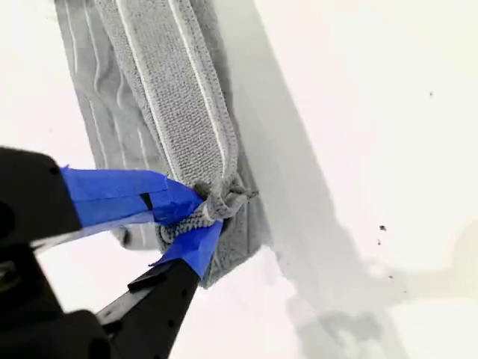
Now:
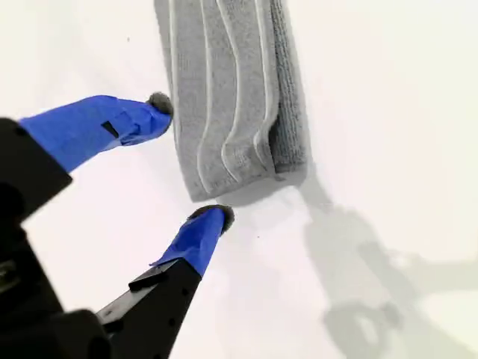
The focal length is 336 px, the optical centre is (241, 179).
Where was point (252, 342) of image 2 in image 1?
out of view
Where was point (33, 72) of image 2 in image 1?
out of view
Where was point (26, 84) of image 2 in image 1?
out of view
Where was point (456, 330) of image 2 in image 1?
out of view
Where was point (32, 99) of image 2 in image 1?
out of view
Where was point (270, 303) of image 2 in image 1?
out of view
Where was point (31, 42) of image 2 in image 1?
out of view
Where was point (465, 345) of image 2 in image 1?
out of view
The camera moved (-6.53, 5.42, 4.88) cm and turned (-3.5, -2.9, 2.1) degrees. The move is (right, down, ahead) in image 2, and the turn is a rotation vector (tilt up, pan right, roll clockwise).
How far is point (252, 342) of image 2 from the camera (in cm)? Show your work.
Match in image 1: out of view, so can't triangulate
Depth ≈ 26.5 cm
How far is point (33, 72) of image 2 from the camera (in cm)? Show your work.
Match in image 1: out of view, so can't triangulate
Depth ≈ 35.7 cm
